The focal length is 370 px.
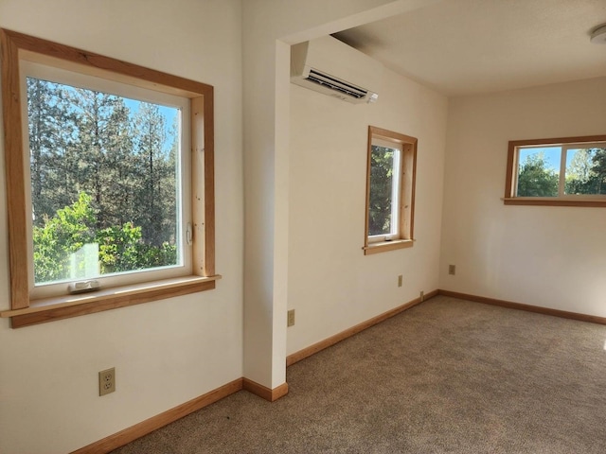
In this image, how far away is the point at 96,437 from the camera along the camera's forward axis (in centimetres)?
178

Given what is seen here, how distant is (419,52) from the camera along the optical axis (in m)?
3.12

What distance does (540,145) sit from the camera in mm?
4148

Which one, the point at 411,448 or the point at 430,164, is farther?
the point at 430,164

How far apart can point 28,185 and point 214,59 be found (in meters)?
1.17

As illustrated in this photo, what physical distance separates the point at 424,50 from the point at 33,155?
2.85 metres

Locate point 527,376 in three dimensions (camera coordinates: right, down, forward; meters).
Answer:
(1.62, 1.08, 2.70)

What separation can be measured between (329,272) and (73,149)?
203 centimetres

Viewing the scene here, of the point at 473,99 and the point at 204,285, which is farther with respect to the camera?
the point at 473,99

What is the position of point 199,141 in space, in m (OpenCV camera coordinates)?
(-0.59, -0.49, 2.14)

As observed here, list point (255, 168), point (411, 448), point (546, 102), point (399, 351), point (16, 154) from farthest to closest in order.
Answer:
point (546, 102), point (399, 351), point (255, 168), point (411, 448), point (16, 154)

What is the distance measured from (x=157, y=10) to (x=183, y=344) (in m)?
1.77

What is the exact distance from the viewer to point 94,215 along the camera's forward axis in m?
1.83

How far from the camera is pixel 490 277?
178 inches

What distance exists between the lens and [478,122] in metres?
4.49

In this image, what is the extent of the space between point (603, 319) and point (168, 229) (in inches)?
171

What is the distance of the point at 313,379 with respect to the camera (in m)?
2.58

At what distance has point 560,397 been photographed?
243 centimetres

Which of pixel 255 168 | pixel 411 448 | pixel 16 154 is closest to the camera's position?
pixel 16 154

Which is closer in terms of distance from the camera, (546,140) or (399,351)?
(399,351)

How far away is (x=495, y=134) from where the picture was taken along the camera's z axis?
4391 mm

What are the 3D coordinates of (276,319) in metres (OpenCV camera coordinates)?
(-0.17, 0.57, 2.30)

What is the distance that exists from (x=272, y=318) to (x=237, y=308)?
0.26m
